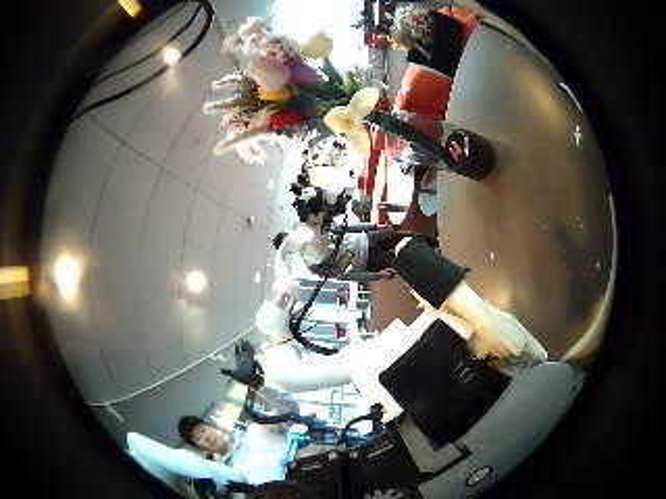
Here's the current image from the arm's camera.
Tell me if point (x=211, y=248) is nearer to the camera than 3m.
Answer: yep
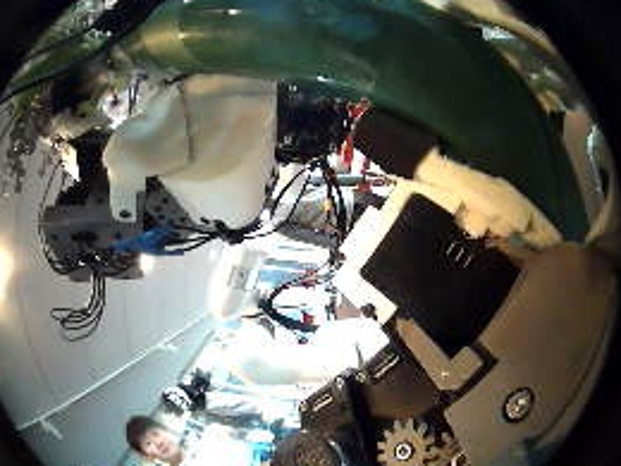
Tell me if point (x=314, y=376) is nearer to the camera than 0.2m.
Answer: nope
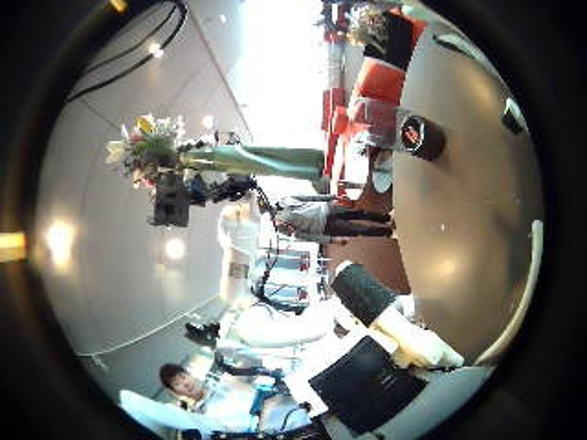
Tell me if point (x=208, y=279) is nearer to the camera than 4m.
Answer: yep
